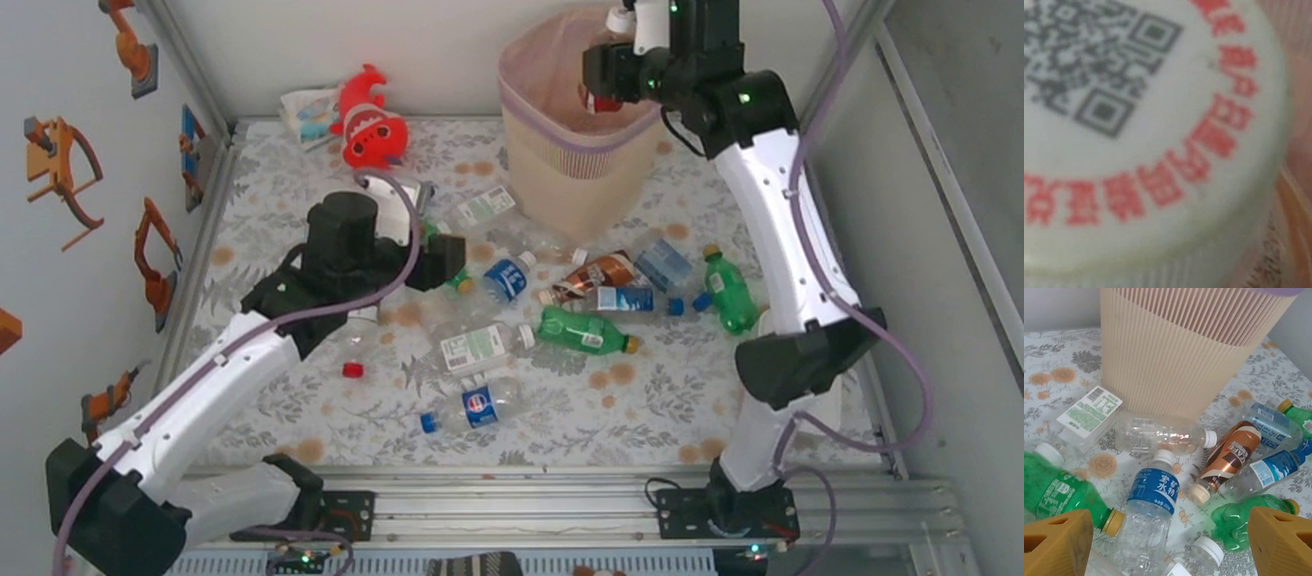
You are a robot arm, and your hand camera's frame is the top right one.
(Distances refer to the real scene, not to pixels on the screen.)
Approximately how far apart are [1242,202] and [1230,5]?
26 millimetres

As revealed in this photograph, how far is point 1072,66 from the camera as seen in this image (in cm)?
6.1

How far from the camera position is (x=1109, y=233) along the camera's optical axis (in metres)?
0.052

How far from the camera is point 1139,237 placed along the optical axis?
0.052 metres

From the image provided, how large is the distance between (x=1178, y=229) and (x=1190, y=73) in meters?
0.019

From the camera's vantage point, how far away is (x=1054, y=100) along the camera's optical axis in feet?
0.192

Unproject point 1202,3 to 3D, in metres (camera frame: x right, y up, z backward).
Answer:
(0.004, 0.018, -0.068)

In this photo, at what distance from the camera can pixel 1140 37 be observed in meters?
0.064

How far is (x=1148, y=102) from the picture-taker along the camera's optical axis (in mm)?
60

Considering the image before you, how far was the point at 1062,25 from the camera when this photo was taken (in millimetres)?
64

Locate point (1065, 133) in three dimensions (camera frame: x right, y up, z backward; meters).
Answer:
(-0.011, 0.001, -0.057)

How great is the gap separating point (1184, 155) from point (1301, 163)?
0.384m

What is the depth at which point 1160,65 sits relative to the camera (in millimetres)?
62

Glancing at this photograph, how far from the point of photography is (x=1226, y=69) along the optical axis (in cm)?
6.3

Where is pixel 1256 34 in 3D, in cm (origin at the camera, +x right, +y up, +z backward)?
(1.1, 1.4, -6.6)

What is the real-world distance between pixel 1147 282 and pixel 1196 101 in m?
0.020

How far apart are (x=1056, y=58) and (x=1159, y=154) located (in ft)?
0.055
